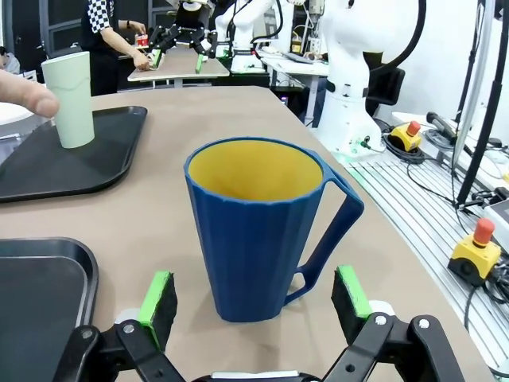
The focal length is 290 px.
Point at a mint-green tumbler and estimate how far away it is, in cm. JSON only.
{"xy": [68, 99], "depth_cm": 37.9}
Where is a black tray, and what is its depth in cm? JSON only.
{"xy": [95, 163], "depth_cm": 37.6}
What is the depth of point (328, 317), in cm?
20.1
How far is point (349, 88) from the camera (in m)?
0.68
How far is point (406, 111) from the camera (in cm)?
273.9
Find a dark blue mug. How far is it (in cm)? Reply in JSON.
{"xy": [258, 235], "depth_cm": 13.6}
